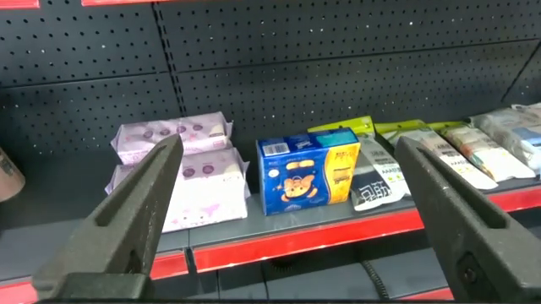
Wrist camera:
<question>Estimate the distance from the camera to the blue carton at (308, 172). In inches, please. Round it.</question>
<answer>18 in</answer>
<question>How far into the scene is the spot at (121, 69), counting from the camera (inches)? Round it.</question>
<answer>21 in</answer>
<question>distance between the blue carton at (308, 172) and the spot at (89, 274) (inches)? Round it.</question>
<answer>16 in</answer>
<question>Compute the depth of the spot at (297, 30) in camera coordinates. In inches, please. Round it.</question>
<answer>21 in</answer>
